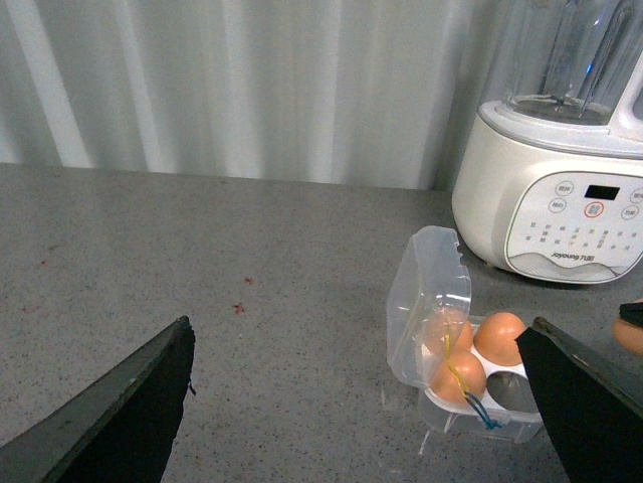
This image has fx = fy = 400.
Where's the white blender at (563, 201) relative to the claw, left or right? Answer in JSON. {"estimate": "right"}
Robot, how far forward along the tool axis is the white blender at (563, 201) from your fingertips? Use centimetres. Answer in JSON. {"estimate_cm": 29.6}
